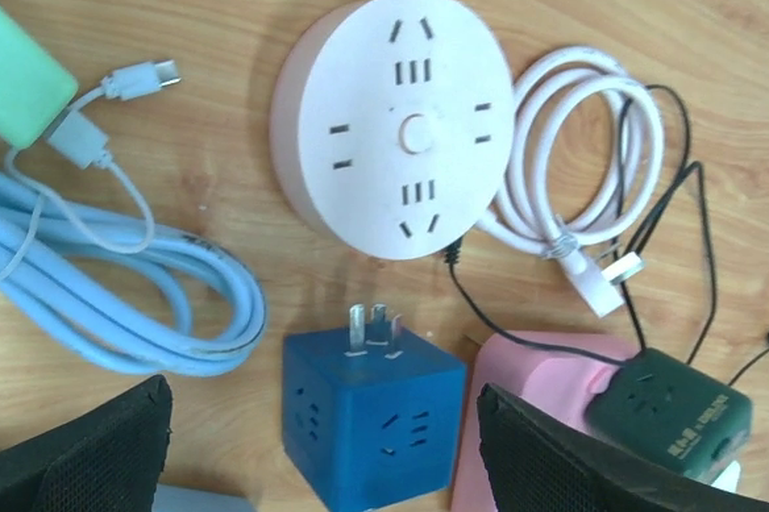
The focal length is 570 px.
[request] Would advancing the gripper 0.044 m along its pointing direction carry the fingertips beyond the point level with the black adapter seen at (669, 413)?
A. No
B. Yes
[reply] A.
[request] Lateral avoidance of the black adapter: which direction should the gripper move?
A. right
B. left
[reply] B.
